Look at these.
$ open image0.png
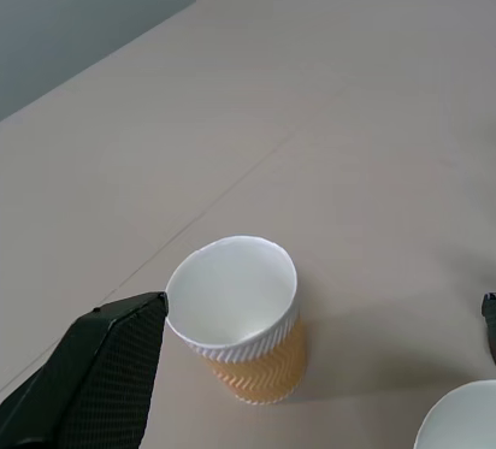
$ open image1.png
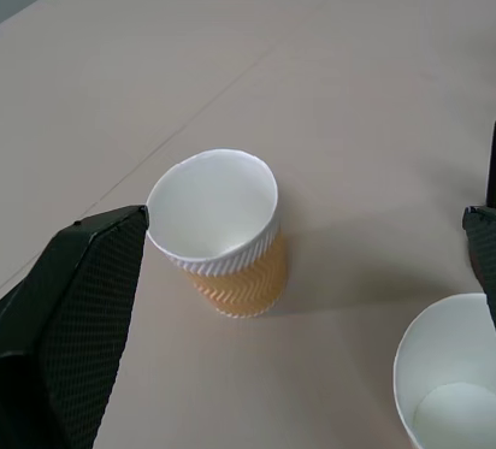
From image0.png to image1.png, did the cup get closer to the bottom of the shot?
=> No.
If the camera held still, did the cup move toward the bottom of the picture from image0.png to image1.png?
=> No.
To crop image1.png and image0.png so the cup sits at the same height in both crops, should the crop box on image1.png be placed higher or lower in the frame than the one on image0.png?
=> Higher.
